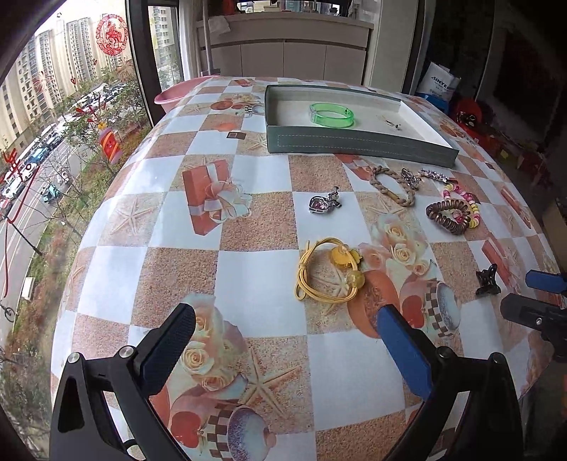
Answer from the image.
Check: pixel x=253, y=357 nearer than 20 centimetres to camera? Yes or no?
Yes

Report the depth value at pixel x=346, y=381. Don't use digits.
Twelve centimetres

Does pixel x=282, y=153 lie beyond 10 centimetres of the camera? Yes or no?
Yes

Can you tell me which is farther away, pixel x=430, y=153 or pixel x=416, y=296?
Pixel x=430, y=153

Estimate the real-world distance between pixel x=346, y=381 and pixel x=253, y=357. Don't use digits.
Six centimetres

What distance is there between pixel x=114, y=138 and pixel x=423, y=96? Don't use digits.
Two hundred five centimetres

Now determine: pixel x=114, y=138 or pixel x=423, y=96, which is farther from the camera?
Pixel x=423, y=96

